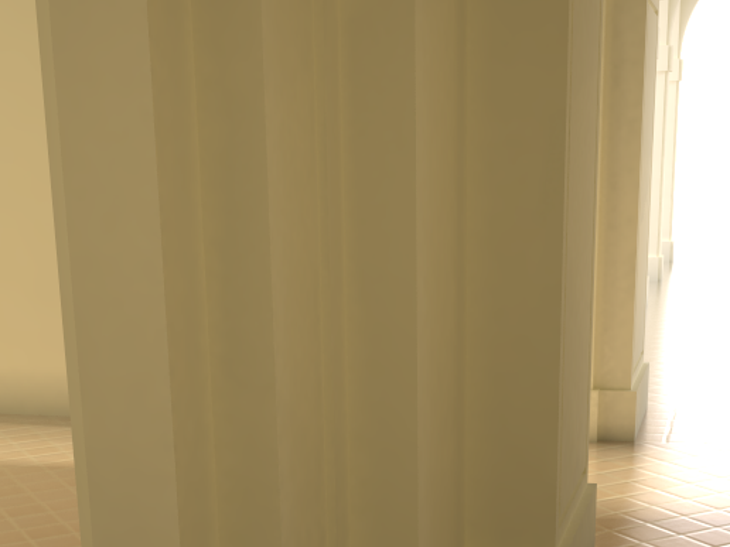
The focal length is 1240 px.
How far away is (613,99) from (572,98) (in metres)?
4.31

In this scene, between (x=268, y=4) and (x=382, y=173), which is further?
(x=382, y=173)

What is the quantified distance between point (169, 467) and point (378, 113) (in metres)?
1.69

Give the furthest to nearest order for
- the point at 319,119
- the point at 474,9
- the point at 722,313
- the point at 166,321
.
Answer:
the point at 722,313, the point at 474,9, the point at 319,119, the point at 166,321

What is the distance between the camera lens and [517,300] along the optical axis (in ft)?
19.7

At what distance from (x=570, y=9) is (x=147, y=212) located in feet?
8.34

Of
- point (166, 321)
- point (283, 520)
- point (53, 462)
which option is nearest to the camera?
point (166, 321)

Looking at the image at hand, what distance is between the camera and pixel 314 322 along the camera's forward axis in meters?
4.93

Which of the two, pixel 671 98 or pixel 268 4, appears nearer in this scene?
pixel 268 4

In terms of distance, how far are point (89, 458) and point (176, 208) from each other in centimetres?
93

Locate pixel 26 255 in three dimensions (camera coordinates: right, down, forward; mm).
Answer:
(-3206, -172, 11822)

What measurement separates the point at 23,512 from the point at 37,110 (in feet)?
14.6

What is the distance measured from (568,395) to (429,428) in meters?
1.21

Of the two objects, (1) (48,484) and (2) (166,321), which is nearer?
(2) (166,321)

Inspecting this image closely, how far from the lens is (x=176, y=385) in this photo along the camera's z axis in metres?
4.27

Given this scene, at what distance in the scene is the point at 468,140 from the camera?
601cm

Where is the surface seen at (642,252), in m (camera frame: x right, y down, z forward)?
(2.37, -0.16, 10.95)

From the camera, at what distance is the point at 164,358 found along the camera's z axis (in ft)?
13.9

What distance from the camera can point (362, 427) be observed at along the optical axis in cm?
523

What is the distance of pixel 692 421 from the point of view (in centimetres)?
1106

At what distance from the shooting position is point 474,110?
5986 mm

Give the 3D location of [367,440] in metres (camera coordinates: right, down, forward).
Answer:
(0.01, 0.70, 5.23)

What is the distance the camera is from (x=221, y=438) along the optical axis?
4577 mm
